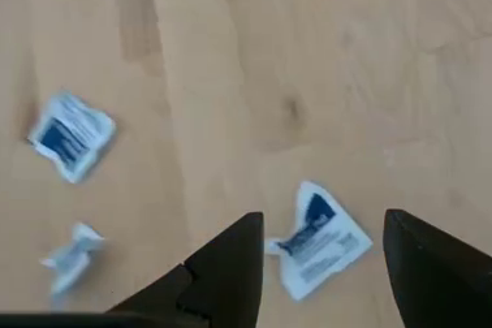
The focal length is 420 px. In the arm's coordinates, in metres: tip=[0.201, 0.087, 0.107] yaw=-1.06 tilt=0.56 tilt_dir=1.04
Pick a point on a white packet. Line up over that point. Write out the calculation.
White packet: pixel (329, 242)
Spot straight below the gripper: (366, 216)
Error right in the image ≈ -0.019 m
Error up in the image ≈ -0.013 m
Image right, in the arm's axes = (cos(yaw), sin(yaw)) = (cos(-1.06), sin(-1.06)) = (0.489, -0.872)
Image up, in the arm's axes = (-sin(yaw), cos(yaw)) = (0.872, 0.489)
Move = error right × image right + error up × image up = -0.019 × (0.489, -0.872) + (-0.013) × (0.872, 0.489) = (-0.021, 0.010) m
Goal = tip + move = (0.201, 0.087) + (-0.021, 0.010) = (0.180, 0.097) m
Distance to move = √((-0.021)² + 0.010²) = 0.023 m
Lined up already (within 0.02 m)? 0.023 ≥ 0.02, so no
